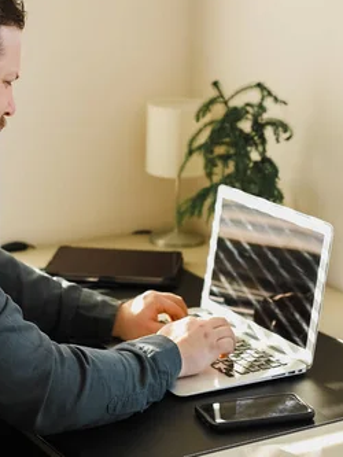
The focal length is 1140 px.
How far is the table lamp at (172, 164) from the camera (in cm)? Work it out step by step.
Edge pixels: (170, 101), (178, 248)
Real span parallel to the image plane ~ 33.8 cm
Span in the image = sqrt((178 - 170)**2 + (248 - 101)**2) = 147 px
Distance = focal length * real span / span in the image = 1140 * 33.8 / 147 = 262.1 cm
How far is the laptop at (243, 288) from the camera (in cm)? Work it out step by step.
Edge pixels: (236, 188), (190, 396)
Real span parallel to the image plane ~ 36.0 cm
Span in the image = sqrt((236 - 190)**2 + (396 - 188)**2) = 213 px
Distance = focal length * real span / span in the image = 1140 * 36.0 / 213 = 192.7 cm
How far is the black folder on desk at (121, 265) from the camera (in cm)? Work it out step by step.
Edge pixels: (46, 265), (181, 272)
Real span parallel to the image plane ~ 28.4 cm
Span in the image = sqrt((181 - 46)**2 + (272 - 265)**2) = 135 px
Distance = focal length * real span / span in the image = 1140 * 28.4 / 135 = 239.8 cm
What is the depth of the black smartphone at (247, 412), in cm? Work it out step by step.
Edge pixels: (198, 417), (310, 406)
Real span parallel to the image plane ~ 16.6 cm
Span in the image = sqrt((310 - 198)**2 + (417 - 406)**2) = 113 px
Distance = focal length * real span / span in the image = 1140 * 16.6 / 113 = 167.5 cm
